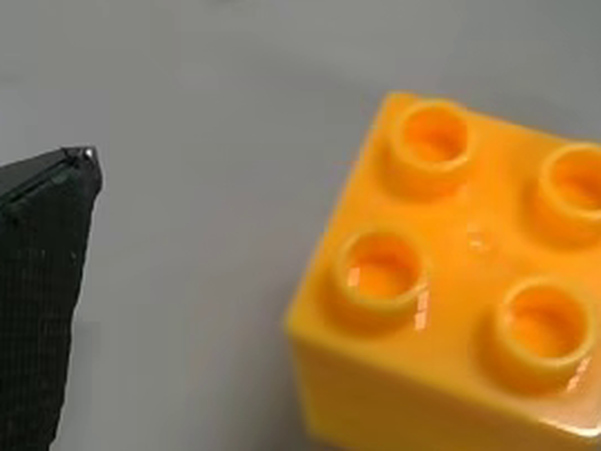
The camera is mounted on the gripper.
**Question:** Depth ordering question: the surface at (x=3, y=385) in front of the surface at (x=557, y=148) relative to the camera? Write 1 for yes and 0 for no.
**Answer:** 1

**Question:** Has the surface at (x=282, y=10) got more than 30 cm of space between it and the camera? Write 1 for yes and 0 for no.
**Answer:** 0

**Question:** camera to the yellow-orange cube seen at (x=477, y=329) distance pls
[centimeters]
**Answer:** Looks like 8.8 cm.

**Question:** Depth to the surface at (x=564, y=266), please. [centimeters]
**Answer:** It's 9.1 cm away.

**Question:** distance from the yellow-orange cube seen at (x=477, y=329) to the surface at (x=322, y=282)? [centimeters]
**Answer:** Close to 1.6 cm.

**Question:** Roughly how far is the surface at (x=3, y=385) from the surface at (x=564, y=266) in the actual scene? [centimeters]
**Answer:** Around 5.5 cm, point to point.

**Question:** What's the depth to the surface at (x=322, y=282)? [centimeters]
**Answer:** About 9.1 cm.

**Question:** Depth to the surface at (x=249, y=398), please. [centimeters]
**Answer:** About 11.2 cm from the camera.

